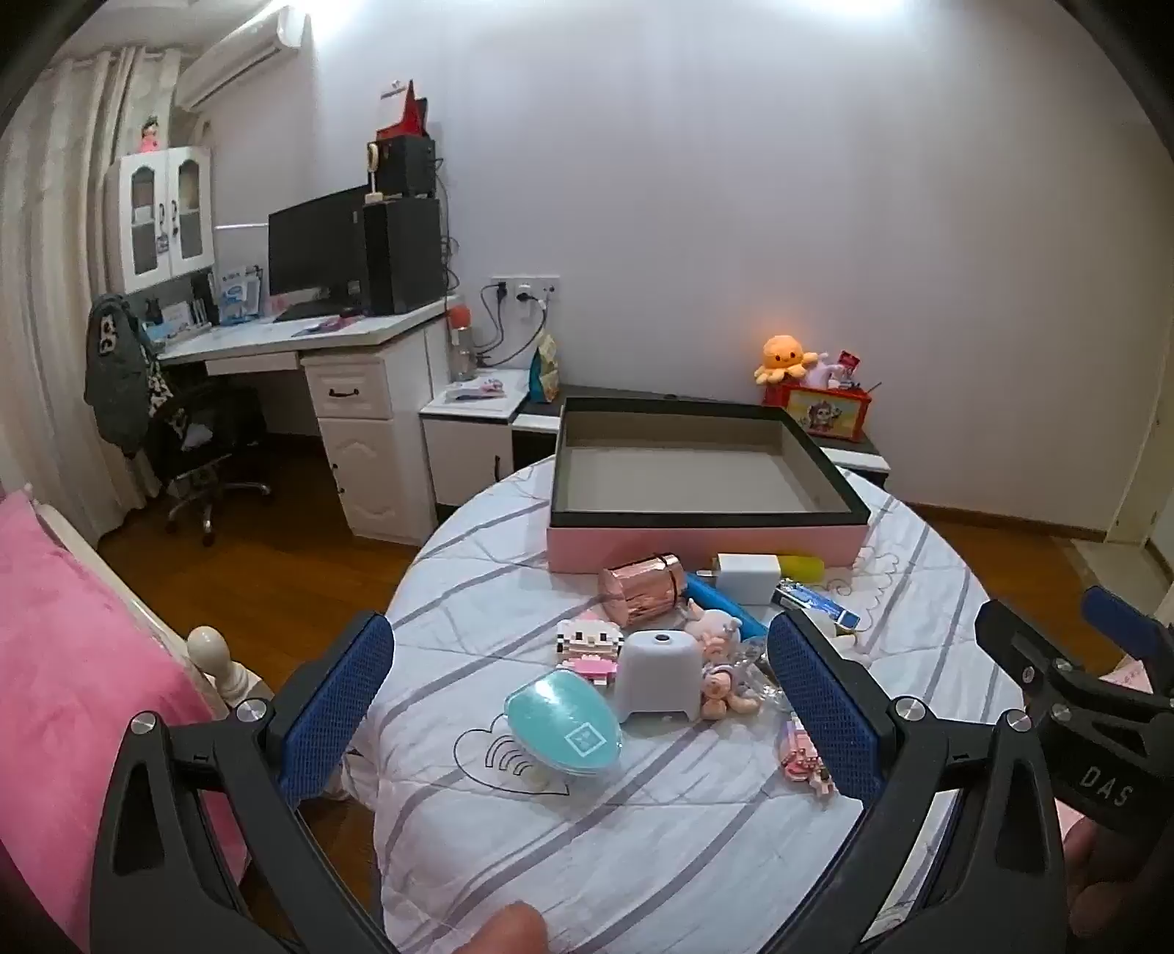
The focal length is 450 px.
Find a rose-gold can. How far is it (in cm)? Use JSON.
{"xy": [646, 588], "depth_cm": 30.4}
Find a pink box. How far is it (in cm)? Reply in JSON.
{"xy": [695, 481], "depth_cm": 47.7}
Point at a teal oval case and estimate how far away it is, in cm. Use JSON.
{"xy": [560, 720], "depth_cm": 21.6}
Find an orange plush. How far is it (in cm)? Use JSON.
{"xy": [784, 359], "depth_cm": 124.3}
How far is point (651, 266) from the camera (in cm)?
133.9
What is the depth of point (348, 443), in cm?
125.2
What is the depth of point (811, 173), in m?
1.053
